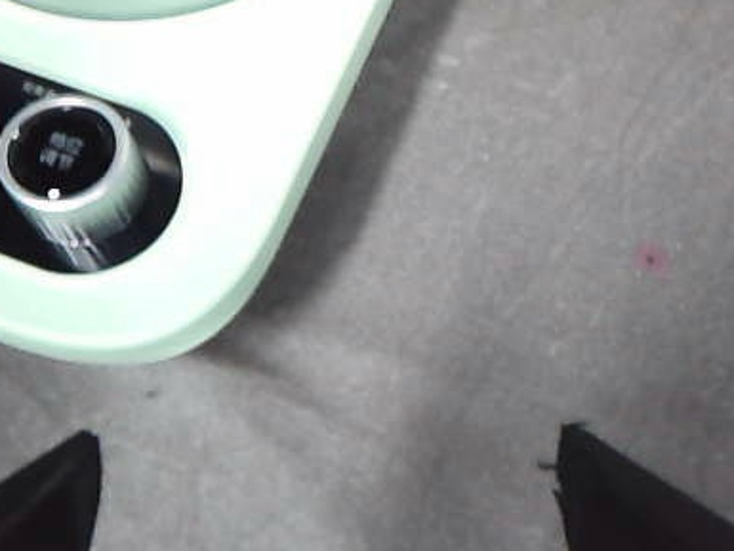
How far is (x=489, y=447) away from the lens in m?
0.26

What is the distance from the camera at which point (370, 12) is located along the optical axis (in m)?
0.25

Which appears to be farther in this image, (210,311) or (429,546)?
(429,546)

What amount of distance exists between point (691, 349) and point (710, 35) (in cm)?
12.0

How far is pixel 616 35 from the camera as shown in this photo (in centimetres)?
31.3

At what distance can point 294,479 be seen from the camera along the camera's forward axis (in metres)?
0.25

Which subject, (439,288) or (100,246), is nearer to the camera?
(100,246)

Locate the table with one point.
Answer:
[616,140]

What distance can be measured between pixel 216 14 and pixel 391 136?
0.08m

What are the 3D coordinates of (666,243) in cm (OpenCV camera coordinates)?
(9.7, -1.1, 28.4)

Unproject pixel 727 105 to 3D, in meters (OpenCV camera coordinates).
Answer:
(0.125, -0.059, 0.304)

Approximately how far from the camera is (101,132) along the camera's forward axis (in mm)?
208

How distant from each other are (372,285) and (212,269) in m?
0.07

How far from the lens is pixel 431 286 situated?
0.908 ft

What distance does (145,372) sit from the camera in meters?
0.26

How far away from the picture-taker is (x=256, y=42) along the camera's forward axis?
24.2cm

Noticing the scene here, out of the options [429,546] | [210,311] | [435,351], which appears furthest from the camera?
[435,351]

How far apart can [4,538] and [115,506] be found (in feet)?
0.54
